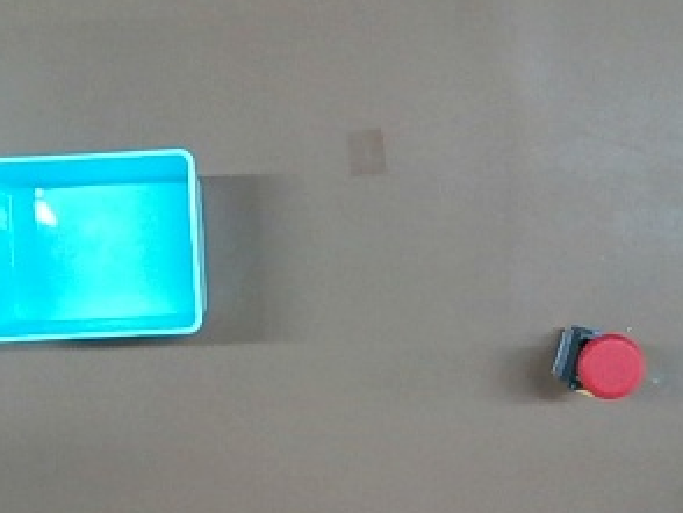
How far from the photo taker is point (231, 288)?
599 mm

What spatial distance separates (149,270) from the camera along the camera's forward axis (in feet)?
1.969

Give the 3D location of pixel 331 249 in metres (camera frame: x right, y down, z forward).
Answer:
(-0.007, -0.004, 0.600)

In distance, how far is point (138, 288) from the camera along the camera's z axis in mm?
600

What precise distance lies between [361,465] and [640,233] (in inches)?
9.52

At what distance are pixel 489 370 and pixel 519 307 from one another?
46 millimetres

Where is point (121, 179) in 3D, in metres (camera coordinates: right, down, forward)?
(-0.143, -0.049, 0.591)

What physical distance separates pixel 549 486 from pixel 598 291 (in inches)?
5.32

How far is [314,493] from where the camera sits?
59.6 cm

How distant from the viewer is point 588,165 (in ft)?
1.981

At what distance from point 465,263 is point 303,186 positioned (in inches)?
4.68

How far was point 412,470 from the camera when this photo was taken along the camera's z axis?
597 millimetres

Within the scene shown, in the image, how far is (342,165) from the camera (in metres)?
0.602

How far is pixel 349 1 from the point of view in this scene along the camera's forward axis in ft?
1.983

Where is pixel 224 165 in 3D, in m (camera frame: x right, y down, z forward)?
(-0.077, -0.059, 0.601)

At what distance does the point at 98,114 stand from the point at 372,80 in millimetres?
182

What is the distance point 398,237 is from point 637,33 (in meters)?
0.207

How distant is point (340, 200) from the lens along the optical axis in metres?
0.601
